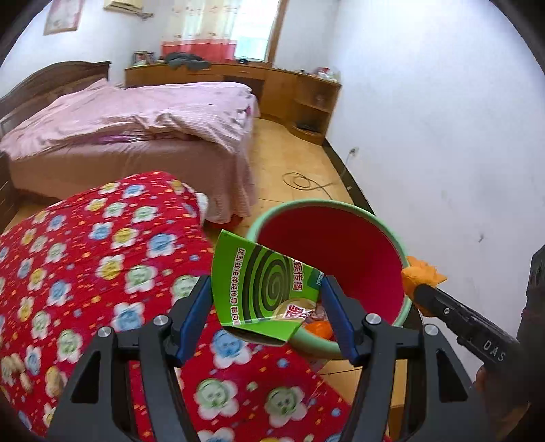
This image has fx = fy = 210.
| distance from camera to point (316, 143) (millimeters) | 2369 |
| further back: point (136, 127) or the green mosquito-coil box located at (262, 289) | point (136, 127) |
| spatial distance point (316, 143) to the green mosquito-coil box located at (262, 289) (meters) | 2.54 |
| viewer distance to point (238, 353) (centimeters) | 16 |
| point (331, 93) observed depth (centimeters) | 205 |
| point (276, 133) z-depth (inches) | 95 |
